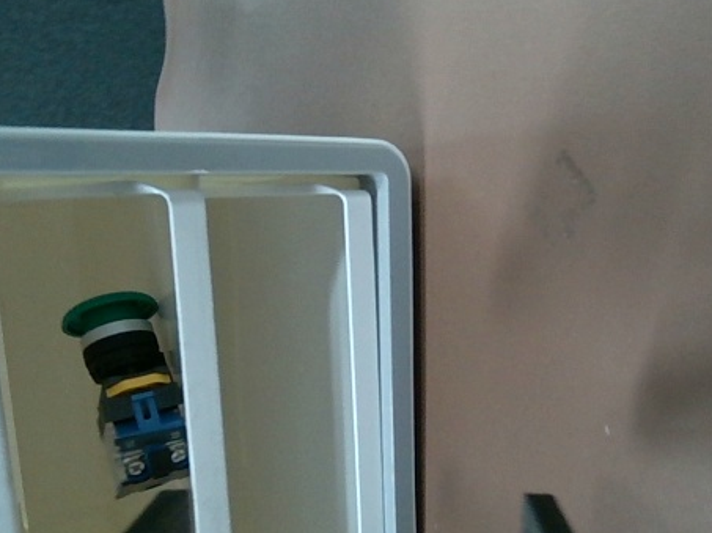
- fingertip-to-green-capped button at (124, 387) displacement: 3.8 in to the left / 0.9 in up / 3.0 in forward
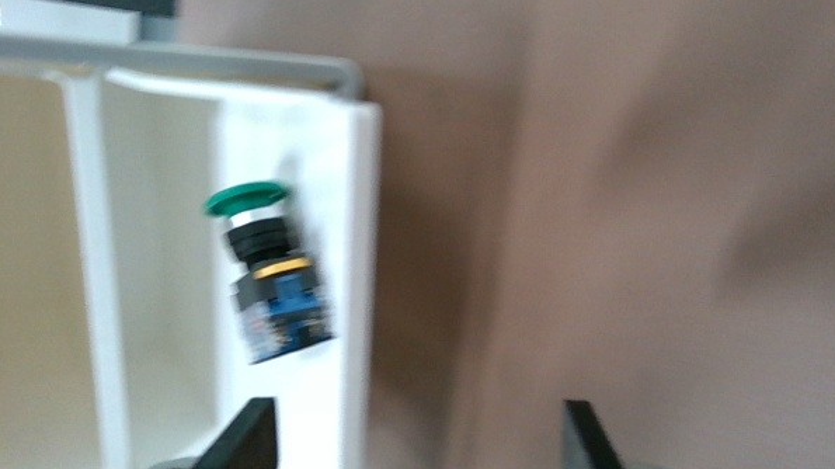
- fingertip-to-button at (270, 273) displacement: 3.0 in to the left / 1.3 in up / 3.6 in forward
